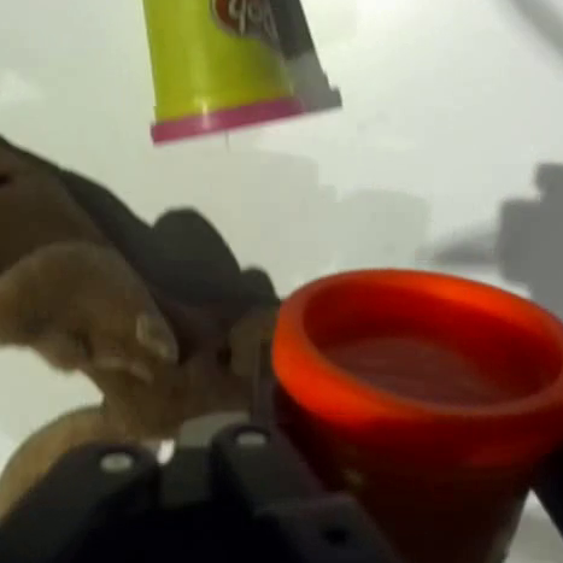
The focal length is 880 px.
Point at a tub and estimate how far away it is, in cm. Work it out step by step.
Location: (430, 433)
Endpoints: (276, 327), (534, 475)
Apparent span = sqrt((534 - 276)^2 + (475 - 327)^2) = 297 px
Actual span ≈ 4.7 cm
Depth = focal length * actual span / apparent span = 880 * 4.7 / 297 = 13.9 cm
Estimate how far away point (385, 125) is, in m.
0.295
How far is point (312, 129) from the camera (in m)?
0.303
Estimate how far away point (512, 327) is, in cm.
16.3
